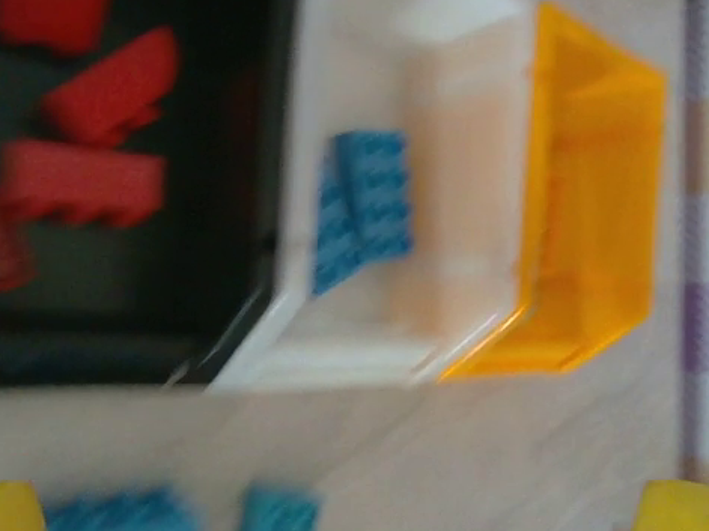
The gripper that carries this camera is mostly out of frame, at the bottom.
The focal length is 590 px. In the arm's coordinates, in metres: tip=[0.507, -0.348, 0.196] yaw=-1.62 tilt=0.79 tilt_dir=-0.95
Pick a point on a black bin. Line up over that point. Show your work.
Black bin: at (200, 212)
Going straight down, the gripper lands at: (83, 393)
Error right in the picture ~ 0.045 m
Error up in the picture ~ 0.066 m
Picture right, in the arm's axes = (cos(yaw), sin(yaw)) = (cos(-1.62), sin(-1.62)) = (-0.049, -0.999)
Picture up, in the arm's axes = (-sin(yaw), cos(yaw)) = (0.999, -0.049)
Move = error right * picture right + error up * picture up = 0.045 * (-0.049, -0.999) + 0.066 * (0.999, -0.049) = (0.064, -0.048) m
New position = tip + move = (0.507, -0.348) + (0.064, -0.048) = (0.571, -0.396) m
Length of the move = sqrt(0.064**2 + (-0.048)**2) = 0.080 m
Lined up already (within 0.02 m)? 0.080 >= 0.02, so no
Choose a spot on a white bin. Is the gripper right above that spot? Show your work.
White bin: at (371, 199)
Going straight down, the gripper lands at: (83, 393)
Error right in the picture ~ 0.132 m
Error up in the picture ~ 0.079 m
Picture right, in the arm's axes = (cos(yaw), sin(yaw)) = (cos(-1.62), sin(-1.62)) = (-0.049, -0.999)
Picture up, in the arm's axes = (-sin(yaw), cos(yaw)) = (0.999, -0.049)
Move = error right * picture right + error up * picture up = 0.132 * (-0.049, -0.999) + 0.079 * (0.999, -0.049) = (0.072, -0.136) m
New position = tip + move = (0.507, -0.348) + (0.072, -0.136) = (0.579, -0.484) m
Length of the move = sqrt(0.072**2 + (-0.136)**2) = 0.154 m
Lined up (within 0.02 m)? 0.154 >= 0.02, so no
